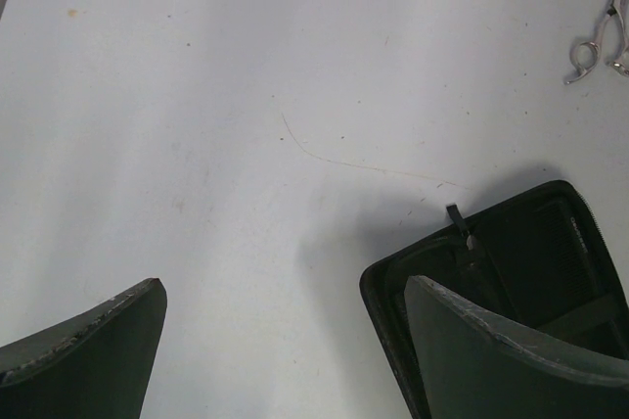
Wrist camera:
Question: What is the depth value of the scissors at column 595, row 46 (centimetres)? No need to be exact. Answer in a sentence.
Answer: The estimated depth of the scissors at column 595, row 46 from the camera is 36 centimetres.

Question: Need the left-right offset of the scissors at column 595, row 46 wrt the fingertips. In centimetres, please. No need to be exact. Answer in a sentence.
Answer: The arm's lateral step to align the jaws with the scissors at column 595, row 46 is 27 centimetres to the right.

